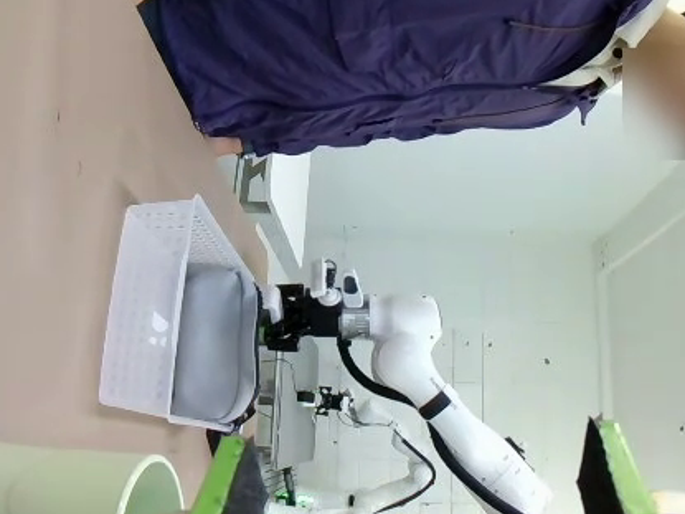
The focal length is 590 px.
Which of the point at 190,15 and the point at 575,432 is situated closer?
the point at 190,15

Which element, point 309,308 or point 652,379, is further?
point 652,379

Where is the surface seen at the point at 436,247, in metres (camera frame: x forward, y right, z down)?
(3.981, 0.633, -0.069)

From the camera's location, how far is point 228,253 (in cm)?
70.5

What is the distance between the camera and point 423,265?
12.930 feet

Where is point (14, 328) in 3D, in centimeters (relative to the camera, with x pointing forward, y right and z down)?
(38.1, -23.6, 4.8)

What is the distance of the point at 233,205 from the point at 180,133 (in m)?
0.29

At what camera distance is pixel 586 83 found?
772 millimetres

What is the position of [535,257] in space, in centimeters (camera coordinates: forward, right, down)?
(389.6, 130.8, -0.6)

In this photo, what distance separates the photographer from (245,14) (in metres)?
0.72

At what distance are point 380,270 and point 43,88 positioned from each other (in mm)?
3583

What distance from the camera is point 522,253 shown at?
3.92 m

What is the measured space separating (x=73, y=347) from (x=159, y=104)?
1.028ft

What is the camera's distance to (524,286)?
150.54 inches

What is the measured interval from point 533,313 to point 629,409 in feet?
2.96

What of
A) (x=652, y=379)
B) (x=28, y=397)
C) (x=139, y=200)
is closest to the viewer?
(x=28, y=397)

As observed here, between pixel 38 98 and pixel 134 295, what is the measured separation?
8.29 inches

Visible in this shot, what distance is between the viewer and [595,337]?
365.0 centimetres

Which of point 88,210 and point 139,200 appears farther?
point 139,200

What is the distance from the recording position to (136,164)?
1.964 ft

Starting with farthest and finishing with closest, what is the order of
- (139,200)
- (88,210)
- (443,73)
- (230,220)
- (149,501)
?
(230,220), (443,73), (139,200), (88,210), (149,501)

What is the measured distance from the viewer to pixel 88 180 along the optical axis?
0.50 metres

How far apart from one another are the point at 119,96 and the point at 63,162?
129 millimetres
